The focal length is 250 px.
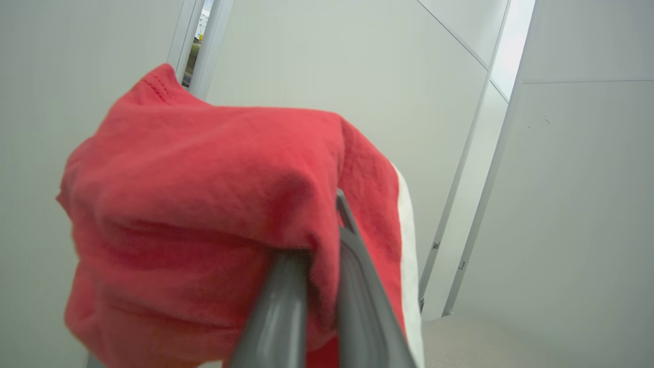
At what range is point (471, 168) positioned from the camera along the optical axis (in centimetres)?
107.8

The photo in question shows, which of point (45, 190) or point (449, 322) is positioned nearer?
point (45, 190)

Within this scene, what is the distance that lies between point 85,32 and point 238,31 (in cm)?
24.7

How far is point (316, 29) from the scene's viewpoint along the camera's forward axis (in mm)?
575

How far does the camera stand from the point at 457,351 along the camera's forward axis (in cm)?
52.6

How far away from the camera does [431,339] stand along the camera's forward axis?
22.03 inches

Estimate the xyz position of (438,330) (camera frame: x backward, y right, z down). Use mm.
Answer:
(-609, 286, 370)

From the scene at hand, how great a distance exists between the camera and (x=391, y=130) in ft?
2.603

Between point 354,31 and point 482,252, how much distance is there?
2.729 feet

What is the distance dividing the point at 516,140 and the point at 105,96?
112.3cm

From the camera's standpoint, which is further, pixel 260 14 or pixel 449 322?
pixel 449 322

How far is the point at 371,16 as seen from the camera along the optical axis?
25.67 inches

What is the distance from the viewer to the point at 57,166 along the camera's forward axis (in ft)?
1.265

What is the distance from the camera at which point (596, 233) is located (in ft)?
2.150

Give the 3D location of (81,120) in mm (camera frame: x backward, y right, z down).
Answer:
(-391, -398, -103)

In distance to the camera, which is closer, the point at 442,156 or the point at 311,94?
the point at 311,94

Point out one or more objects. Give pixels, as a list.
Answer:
- red garment [204,204]

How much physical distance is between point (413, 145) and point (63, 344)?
3.332ft
